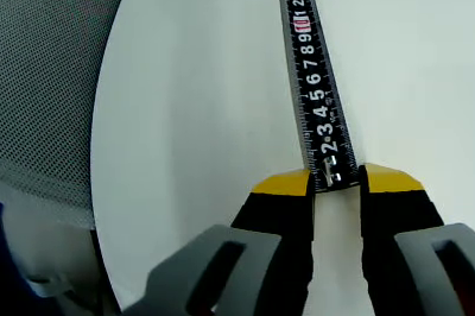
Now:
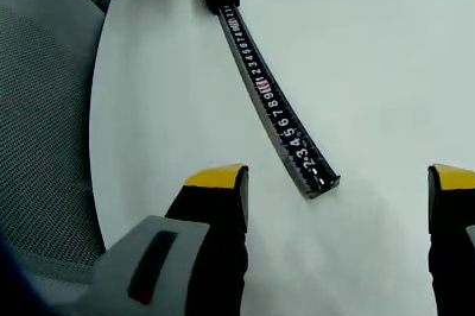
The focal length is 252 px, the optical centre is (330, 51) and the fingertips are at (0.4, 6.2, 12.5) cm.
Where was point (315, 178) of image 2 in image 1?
[330, 172]
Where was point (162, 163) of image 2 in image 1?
[172, 100]
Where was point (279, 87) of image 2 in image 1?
[322, 29]
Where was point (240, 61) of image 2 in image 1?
out of view
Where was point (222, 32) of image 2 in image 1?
out of view
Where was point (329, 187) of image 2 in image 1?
[345, 187]
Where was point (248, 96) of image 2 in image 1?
[281, 34]
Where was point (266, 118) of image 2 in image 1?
[293, 67]
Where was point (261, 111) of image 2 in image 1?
[290, 55]
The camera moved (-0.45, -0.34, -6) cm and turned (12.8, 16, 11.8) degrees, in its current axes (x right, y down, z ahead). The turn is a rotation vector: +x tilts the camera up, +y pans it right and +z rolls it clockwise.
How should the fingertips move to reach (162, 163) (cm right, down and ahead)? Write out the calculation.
In image 1: (172, 100)
Lens distortion: too large to triangulate
Depth ≈ 16.7 cm
Right of the camera ≈ -14.6 cm
Down from the camera ≈ 9.7 cm
From the fingertips = (right, down, depth) - fingertips = (-14.6, 9.7, 16.7) - (0.4, 6.2, 12.5) = (-15.0, 3.5, 4.2) cm
If I closed now, would that point be between the fingertips? no
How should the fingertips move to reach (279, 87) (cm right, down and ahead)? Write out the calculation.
In image 1: (322, 29)
Lens distortion: small
Without the rotation = (322, 29) rotated by (-12.8, -16, -11.8) degrees = (250, 96)
Parallax in x = 250 - 279 = -29 px
Pixels from centre = 250 - 330 = -80 px
Depth = (focal length × move right - pixels from centre × move ahead) / parallax = (252 × (-0.45) - (-80) × (-6)) / (-29) = (-113.4 - 480) / (-29) = -593.4 / (-29) = 20.5 cm
Right of the camera = (x - centre x) × depth / focal length = (279 - 330) × 20.5 / 252 = -4.1 cm
Down from the camera = (y - centre y) × depth / focal length = (87 - 51) × 20.5 / 252 = 2.9 cm
From the fingertips = (right, down, depth) - fingertips = (-4.1, 2.9, 20.5) - (0.4, 6.2, 12.5) = (-4.5, -3.3, 8.0) cm
If I closed now, would that point be between the fingertips? no
